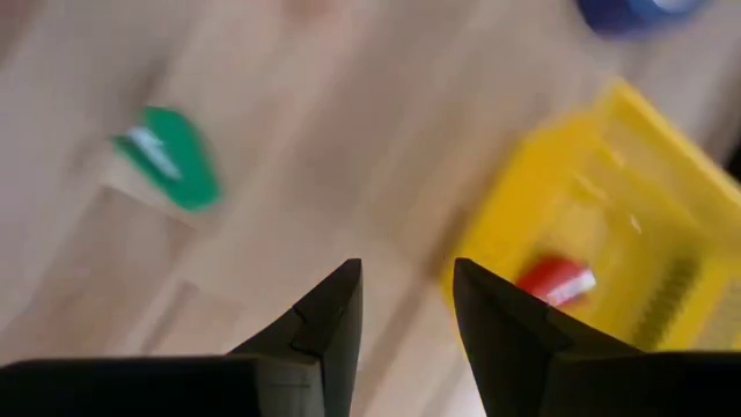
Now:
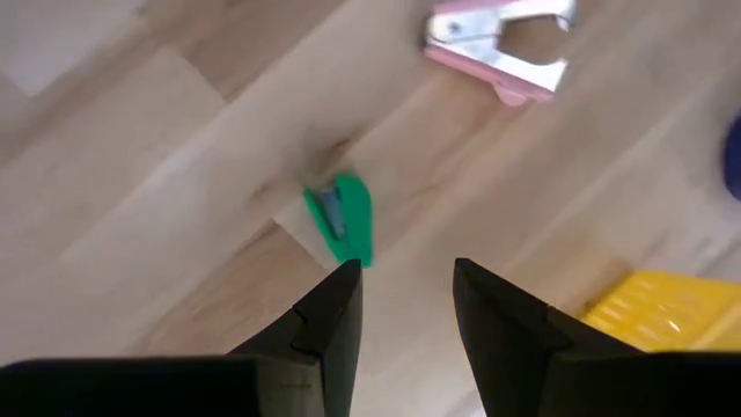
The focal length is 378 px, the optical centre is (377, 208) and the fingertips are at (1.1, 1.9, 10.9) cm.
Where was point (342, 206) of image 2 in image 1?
[164, 144]
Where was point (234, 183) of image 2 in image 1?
[43, 156]
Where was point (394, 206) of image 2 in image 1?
[231, 136]
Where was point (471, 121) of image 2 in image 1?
[283, 28]
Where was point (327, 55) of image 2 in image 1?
out of view
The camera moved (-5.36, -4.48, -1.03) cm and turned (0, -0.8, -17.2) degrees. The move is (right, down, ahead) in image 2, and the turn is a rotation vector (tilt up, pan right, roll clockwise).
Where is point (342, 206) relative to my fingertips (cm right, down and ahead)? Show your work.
Same point in image 1: (164, 144)
Lens distortion: small
Corrected for the turn = (164, 144) rotated by (0, 0.8, 17.2) degrees = (199, 86)
Shift in x = 199 - 342 = -143 px
Pixels from centre = 199 - 377 = -178 px
Depth = (focal length × move right - pixels from centre × move ahead) / shift = (378 × (-5.36) - (-178) × (-1.03)) / (-143) = (-2026.08 - 183.34) / (-143) = -2209.42 / (-143) = 15.5 cm
Right of the camera = (x - centre x) × depth / focal length = (342 - 377) × 15.5 / 378 = -1.4 cm
Down from the camera = (y - centre y) × depth / focal length = (206 - 208) × 15.5 / 378 = -0.1 cm
From the fingertips = (right, down, depth) - fingertips = (-1.4, -0.1, 15.5) - (1.1, 1.9, 10.9) = (-2.5, -2.0, 4.6) cm
Would the fingertips close on that exact spot? no
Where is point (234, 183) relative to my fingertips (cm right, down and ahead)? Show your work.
Same point in image 1: (43, 156)
Lens distortion: small
Corrected for the turn = (43, 156) rotated by (0, 0.8, 17.2) degrees = (82, 62)
Shift in x = 82 - 234 = -152 px
Pixels from centre = 82 - 377 = -295 px
Depth = (focal length × move right - pixels from centre × move ahead) / shift = (378 × (-5.36) - (-295) × (-1.03)) / (-152) = (-2026.08 - 303.85) / (-152) = -2329.93 / (-152) = 15.3 cm
Right of the camera = (x - centre x) × depth / focal length = (234 - 377) × 15.3 / 378 = -5.8 cm
Down from the camera = (y - centre y) × depth / focal length = (183 - 208) × 15.3 / 378 = -1.0 cm
From the fingertips = (right, down, depth) - fingertips = (-5.8, -1.0, 15.3) - (1.1, 1.9, 10.9) = (-6.9, -2.9, 4.4) cm
Would the fingertips close on that exact spot? no
